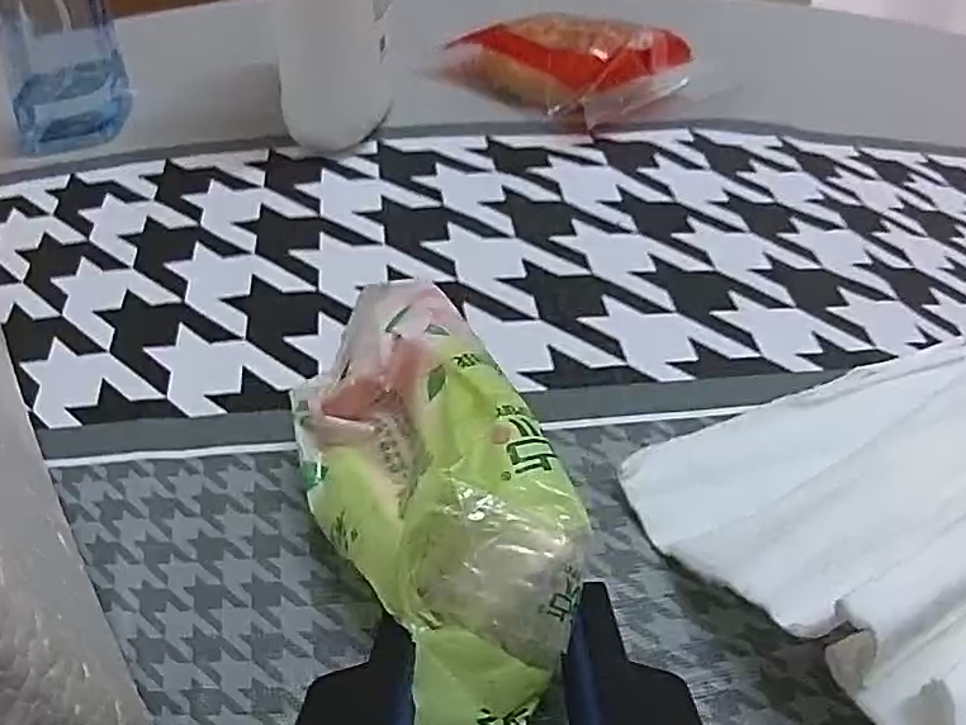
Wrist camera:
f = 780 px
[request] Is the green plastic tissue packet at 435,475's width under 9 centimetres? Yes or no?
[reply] yes
